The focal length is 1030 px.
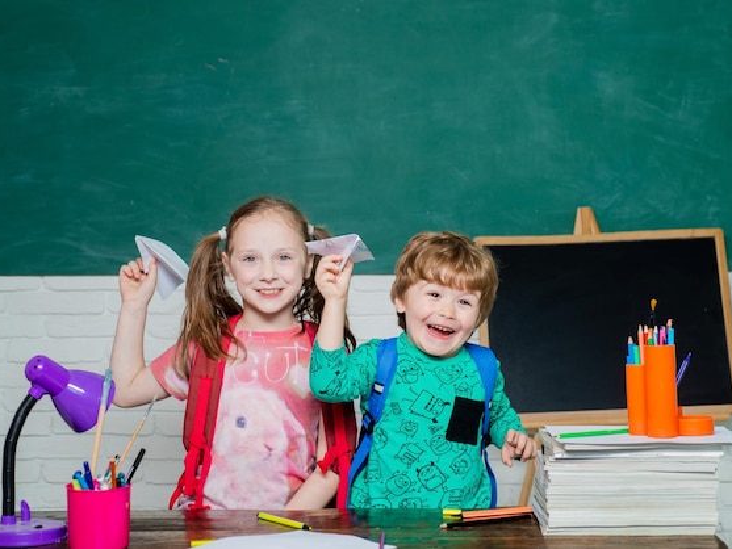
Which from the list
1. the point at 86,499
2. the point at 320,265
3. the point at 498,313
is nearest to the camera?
the point at 86,499

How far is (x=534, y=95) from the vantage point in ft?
11.0

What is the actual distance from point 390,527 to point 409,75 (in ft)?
6.85

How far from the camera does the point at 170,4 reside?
10.9ft

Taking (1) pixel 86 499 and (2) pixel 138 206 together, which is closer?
(1) pixel 86 499

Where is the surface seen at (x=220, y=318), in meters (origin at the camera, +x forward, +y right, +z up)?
(2.25, -0.32, -0.10)

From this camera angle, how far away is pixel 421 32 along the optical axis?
11.0 feet

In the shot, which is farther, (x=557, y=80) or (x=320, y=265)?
(x=557, y=80)

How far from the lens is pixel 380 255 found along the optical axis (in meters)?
3.32

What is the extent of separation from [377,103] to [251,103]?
41cm

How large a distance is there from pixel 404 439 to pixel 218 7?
6.31 ft

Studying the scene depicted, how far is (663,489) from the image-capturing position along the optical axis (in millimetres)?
1487

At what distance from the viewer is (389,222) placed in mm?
3321

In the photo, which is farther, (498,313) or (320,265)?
(498,313)

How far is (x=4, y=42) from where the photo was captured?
131 inches

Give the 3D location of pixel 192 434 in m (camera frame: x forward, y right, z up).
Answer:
(2.11, -0.35, -0.33)

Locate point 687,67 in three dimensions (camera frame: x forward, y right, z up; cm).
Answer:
(337, 105, 67)

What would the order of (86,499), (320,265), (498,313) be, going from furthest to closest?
(498,313), (320,265), (86,499)

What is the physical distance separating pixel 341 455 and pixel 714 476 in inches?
32.4

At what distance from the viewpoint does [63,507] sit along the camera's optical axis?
3349 mm

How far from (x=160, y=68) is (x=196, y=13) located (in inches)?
8.4

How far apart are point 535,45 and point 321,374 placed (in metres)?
1.90

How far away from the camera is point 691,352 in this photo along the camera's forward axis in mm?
3097
